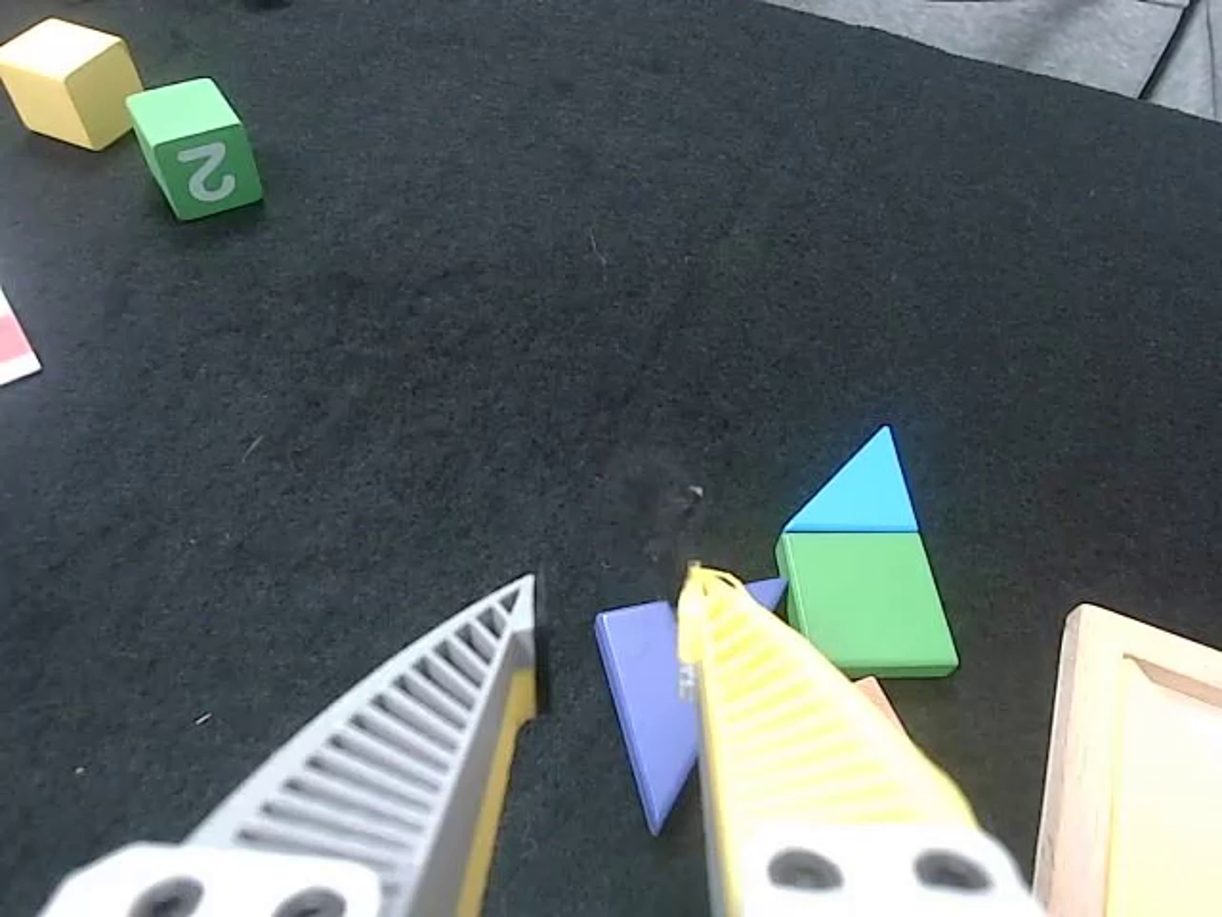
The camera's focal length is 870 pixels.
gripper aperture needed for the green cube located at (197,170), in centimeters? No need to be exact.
around 3cm

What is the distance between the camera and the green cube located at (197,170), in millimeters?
around 262mm

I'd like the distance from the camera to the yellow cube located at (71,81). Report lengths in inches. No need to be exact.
around 10in

